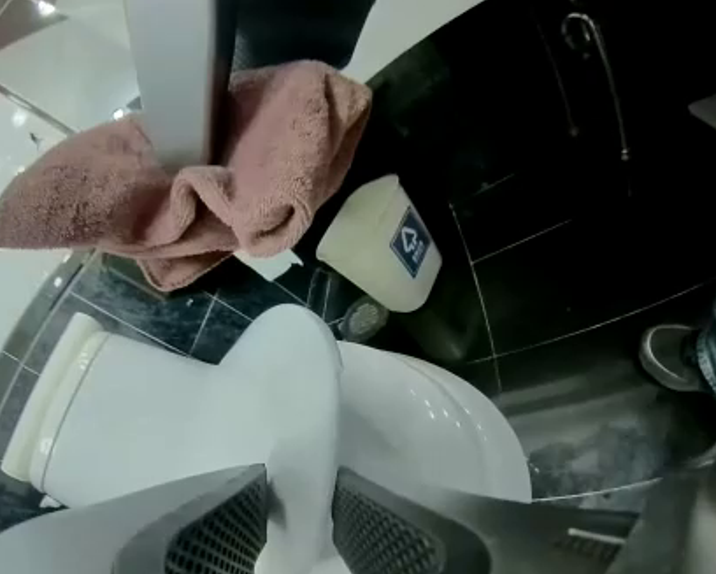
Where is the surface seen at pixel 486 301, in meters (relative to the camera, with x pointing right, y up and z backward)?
(0.334, -0.029, -0.679)

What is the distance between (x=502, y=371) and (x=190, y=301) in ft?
2.943

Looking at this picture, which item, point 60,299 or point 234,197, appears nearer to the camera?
point 234,197

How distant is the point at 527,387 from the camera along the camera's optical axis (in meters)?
0.503

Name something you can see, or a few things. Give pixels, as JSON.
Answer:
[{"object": "smooth white plastic toilet lid", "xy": [292, 397]}]

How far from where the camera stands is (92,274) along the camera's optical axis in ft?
1.688

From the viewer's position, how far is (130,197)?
0.082m

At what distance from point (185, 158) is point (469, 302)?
2.382 feet

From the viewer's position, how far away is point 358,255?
0.643m

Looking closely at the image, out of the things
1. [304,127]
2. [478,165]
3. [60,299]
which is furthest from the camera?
[478,165]

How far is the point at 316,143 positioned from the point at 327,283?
115.5cm

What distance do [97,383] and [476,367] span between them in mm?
810

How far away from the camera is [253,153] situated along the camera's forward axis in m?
0.088

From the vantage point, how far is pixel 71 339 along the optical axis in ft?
1.248

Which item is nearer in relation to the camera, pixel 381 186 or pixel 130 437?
pixel 130 437

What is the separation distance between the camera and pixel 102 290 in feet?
1.730

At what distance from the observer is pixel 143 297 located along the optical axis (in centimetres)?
62.1

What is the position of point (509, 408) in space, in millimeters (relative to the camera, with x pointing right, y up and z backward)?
(328, -238, -501)
